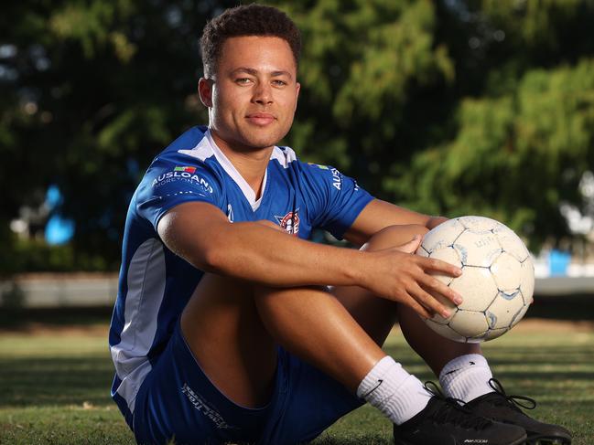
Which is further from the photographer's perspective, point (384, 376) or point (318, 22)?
point (318, 22)

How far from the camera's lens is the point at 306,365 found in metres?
3.54

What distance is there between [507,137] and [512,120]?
36cm

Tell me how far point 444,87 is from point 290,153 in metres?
18.3

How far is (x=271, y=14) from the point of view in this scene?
388cm

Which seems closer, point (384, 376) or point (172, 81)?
point (384, 376)

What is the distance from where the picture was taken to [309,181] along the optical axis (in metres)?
4.07

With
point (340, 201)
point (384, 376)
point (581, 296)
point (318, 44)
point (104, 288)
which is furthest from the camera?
point (104, 288)

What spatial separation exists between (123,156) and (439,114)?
684 cm

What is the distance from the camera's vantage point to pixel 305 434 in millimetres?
3707

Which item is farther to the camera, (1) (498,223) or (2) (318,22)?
(2) (318,22)

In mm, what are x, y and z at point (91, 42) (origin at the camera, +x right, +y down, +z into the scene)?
(-3980, -3485, 19438)

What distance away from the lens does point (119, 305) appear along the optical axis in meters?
3.78

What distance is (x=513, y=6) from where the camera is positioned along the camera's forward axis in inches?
805

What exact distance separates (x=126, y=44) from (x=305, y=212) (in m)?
17.3

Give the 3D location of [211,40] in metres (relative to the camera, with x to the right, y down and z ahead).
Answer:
(-0.33, -0.71, 3.90)

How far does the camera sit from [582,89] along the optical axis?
19984 millimetres

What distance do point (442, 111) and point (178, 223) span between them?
1887 centimetres

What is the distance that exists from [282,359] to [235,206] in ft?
2.02

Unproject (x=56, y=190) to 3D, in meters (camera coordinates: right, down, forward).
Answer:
(-5.21, -0.69, 21.77)

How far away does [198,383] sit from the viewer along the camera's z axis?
3.47m

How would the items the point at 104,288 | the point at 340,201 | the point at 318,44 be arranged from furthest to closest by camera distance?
the point at 104,288
the point at 318,44
the point at 340,201

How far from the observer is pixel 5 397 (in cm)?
709
